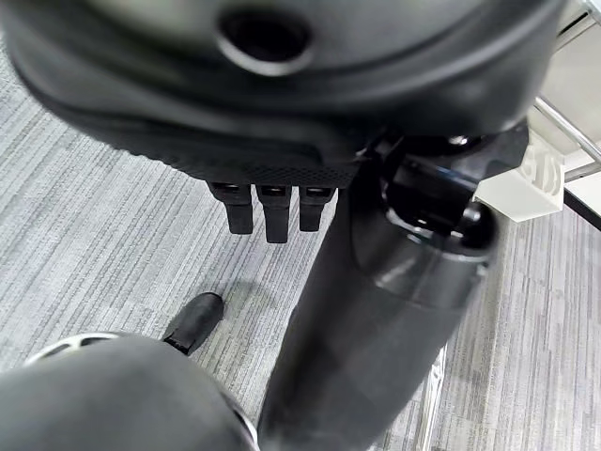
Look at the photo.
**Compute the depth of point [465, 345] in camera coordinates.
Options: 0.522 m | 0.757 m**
0.757 m

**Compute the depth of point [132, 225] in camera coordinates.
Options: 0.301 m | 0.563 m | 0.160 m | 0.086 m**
0.563 m

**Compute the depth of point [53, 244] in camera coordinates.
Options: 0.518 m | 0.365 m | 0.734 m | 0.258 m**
0.518 m

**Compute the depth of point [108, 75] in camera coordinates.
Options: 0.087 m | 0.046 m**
0.046 m

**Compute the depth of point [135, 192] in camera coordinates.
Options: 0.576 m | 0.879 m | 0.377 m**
0.576 m

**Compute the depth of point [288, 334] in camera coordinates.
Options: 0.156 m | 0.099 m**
0.099 m

